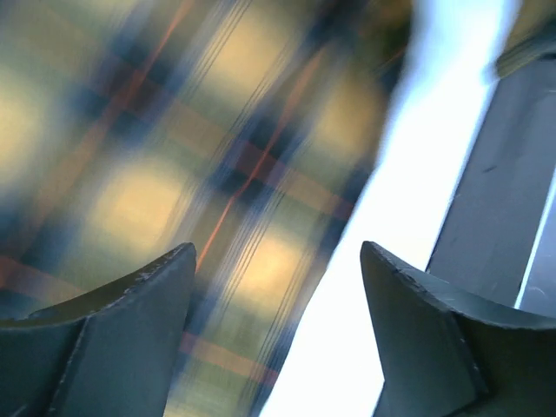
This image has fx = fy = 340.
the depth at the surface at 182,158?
Its depth is about 23.8 centimeters.
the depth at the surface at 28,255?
Its depth is about 20.6 centimeters.
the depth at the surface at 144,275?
Its depth is about 10.4 centimeters.
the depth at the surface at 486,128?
Its depth is about 34.5 centimeters.
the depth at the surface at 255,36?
Its depth is about 25.9 centimeters.
